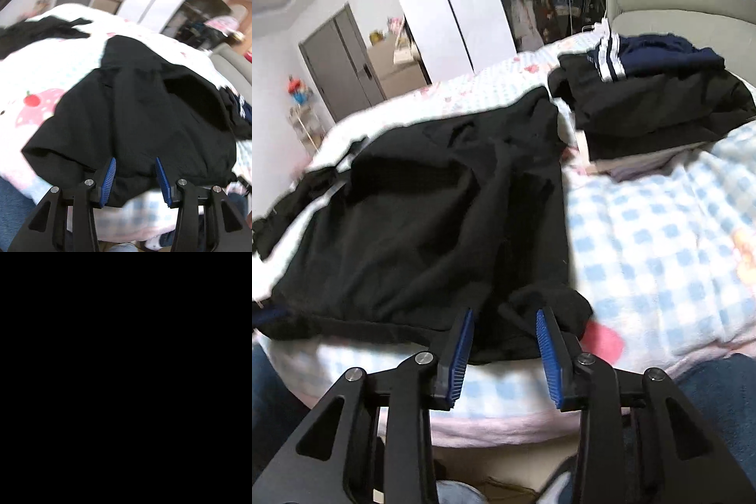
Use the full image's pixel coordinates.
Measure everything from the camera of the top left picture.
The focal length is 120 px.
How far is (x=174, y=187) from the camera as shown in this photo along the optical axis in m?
0.07

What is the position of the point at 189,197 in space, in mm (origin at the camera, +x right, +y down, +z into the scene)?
(36, 42, 54)

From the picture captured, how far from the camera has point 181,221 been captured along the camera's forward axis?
40 millimetres

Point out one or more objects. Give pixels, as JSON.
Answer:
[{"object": "black garment", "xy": [137, 108]}]

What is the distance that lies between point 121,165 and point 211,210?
115 mm

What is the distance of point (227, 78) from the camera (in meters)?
0.79

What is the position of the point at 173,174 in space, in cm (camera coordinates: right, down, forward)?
(3.6, 3.7, 8.1)

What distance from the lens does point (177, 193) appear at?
0.206 ft

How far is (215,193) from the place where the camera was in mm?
51

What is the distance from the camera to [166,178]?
0.256 ft

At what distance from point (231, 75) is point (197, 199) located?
53.25 inches

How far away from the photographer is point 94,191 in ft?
0.22

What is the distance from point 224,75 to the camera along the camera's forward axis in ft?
2.72
